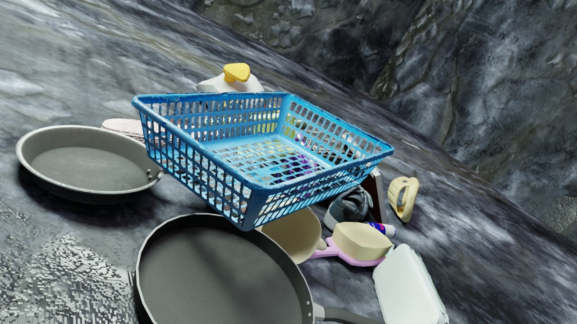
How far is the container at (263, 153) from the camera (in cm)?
64.2
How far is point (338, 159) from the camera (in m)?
0.90
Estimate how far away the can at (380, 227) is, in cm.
90.6
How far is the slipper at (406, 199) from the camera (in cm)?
116.6
